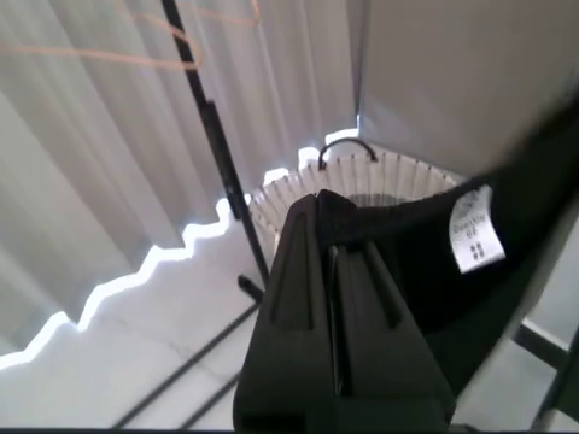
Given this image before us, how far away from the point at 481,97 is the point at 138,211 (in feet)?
4.159

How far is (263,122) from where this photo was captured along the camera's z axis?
160.2 cm

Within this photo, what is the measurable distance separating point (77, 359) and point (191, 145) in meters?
0.792

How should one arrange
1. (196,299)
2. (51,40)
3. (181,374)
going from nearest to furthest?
1. (51,40)
2. (181,374)
3. (196,299)

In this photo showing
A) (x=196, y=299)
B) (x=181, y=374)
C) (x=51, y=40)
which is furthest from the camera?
(x=196, y=299)

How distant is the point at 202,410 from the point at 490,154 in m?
1.297

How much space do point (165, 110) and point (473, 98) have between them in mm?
1060

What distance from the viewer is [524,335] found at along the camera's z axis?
102.1cm

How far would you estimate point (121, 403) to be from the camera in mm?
1097

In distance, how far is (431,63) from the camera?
1.454 m

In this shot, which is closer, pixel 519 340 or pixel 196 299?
pixel 519 340

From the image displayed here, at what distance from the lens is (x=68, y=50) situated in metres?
0.989

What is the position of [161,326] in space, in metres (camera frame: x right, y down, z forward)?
(-0.417, 0.355, 1.270)

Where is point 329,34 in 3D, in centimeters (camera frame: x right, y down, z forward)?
(16.3, -73.8, 159.2)

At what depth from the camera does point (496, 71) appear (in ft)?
4.251

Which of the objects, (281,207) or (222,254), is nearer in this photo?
(281,207)

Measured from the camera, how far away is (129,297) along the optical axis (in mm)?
1369

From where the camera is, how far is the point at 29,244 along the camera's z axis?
117.9cm

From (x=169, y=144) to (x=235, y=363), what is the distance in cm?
74.3

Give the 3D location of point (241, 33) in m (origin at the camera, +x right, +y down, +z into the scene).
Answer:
(-0.163, -0.630, 1.346)

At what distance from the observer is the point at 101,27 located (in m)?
1.024

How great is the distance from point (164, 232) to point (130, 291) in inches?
9.59

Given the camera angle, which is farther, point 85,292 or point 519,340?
point 85,292
